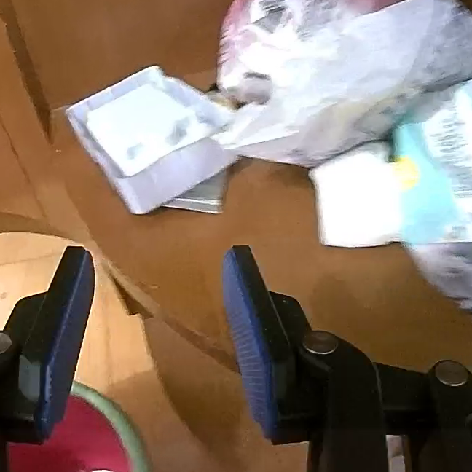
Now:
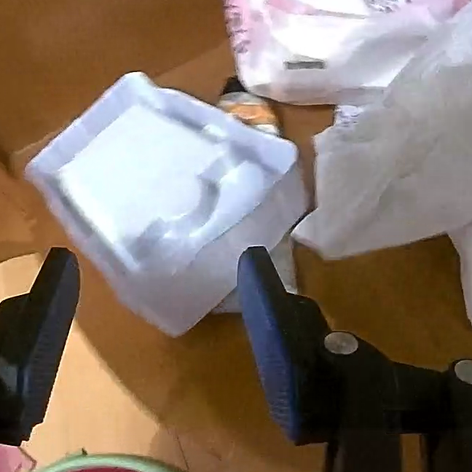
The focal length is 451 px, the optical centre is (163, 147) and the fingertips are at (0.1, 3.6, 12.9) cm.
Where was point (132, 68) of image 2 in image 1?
[152, 63]
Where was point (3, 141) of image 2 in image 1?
[48, 96]
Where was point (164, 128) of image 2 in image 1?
[161, 98]
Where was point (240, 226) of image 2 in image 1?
[191, 147]
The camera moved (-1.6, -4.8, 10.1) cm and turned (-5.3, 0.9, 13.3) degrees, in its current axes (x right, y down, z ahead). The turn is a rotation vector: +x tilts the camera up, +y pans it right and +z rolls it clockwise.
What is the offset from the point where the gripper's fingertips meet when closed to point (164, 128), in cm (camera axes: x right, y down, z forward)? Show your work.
Match in image 1: (161, 98)
Lens distortion: small
Without the rotation = (161, 98) rotated by (5.3, -0.9, -13.3) degrees = (138, 58)
Shift in y = 58 - 128 = -70 px
Pixels from centre = 58 - 147 = -89 px
Depth = (focal length · move down - pixels from centre · move ahead) / shift = (451 · (-4.8) - (-89) · 10.1) / (-70) = (-2164.8 - (-898.9)) / (-70) = -1265.9 / (-70) = 18.1 cm
Right of the camera = (x - centre x) · depth / focal length = (164 - 163) · 18.1 / 451 = 0.0 cm
Down from the camera = (y - centre y) · depth / focal length = (128 - 147) · 18.1 / 451 = -0.8 cm
From the fingertips = (right, down, depth) - fingertips = (0.0, -0.8, 18.1) - (0.1, 3.6, 12.9) = (-0.1, -4.4, 5.2) cm
If I closed now, would that point be between the fingertips? no
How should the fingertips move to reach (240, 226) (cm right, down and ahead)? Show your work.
Match in image 1: (191, 147)
Lens distortion: small
Without the rotation = (191, 147) rotated by (5.3, -0.9, -13.3) degrees = (178, 100)
Shift in y = 100 - 226 = -126 px
Pixels from centre = 100 - 147 = -47 px
Depth = (focal length · move down - pixels from centre · move ahead) / shift = (451 · (-4.8) - (-47) · 10.1) / (-126) = (-2164.8 - (-474.7)) / (-126) = -1690.1 / (-126) = 13.4 cm
Right of the camera = (x - centre x) · depth / focal length = (240 - 163) · 13.4 / 451 = 2.3 cm
Down from the camera = (y - centre y) · depth / focal length = (226 - 147) · 13.4 / 451 = 2.3 cm
From the fingertips = (right, down, depth) - fingertips = (2.3, 2.3, 13.4) - (0.1, 3.6, 12.9) = (2.2, -1.3, 0.5) cm
If I closed now, would that point be between the fingertips? maybe
